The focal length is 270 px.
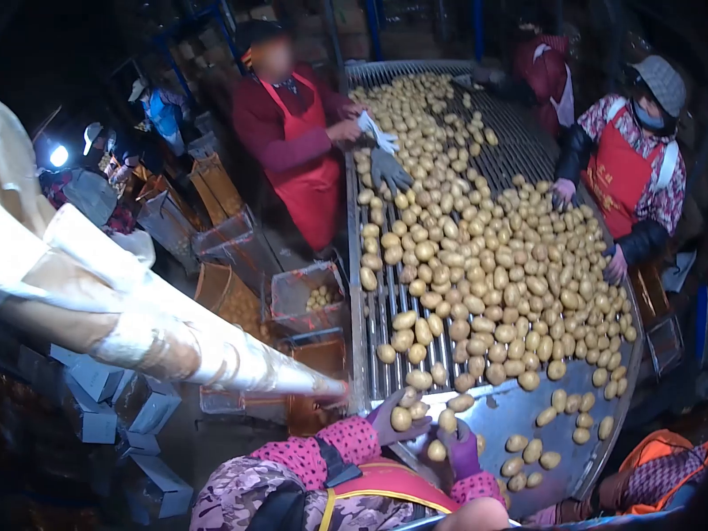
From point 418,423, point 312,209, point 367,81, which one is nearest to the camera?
point 418,423

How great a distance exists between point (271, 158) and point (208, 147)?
4.298 ft

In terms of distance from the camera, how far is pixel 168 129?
2.04 metres

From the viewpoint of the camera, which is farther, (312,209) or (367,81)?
(367,81)

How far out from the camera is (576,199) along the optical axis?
0.80 meters

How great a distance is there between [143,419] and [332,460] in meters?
1.51

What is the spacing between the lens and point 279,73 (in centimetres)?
77.5

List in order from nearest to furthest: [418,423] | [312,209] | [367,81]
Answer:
[418,423]
[312,209]
[367,81]

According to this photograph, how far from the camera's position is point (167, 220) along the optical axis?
142.6 cm

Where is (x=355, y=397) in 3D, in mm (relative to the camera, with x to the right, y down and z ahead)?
(5, 313, 594)

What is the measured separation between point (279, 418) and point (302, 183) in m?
1.07

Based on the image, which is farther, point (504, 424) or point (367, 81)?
point (367, 81)

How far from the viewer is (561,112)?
109.4 centimetres

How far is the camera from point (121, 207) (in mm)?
1253

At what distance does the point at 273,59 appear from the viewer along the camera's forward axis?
2.452 feet

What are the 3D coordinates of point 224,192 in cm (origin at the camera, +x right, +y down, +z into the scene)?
(-95.2, -54.7, 180.5)

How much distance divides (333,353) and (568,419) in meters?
1.05

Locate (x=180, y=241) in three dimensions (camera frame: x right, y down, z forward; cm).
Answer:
(-116.8, -16.4, 156.6)

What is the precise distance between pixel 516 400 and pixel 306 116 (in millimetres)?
1124

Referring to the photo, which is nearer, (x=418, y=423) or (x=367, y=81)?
(x=418, y=423)

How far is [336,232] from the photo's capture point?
1381 mm

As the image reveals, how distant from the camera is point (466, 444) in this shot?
16.53 inches

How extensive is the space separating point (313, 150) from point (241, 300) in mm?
772
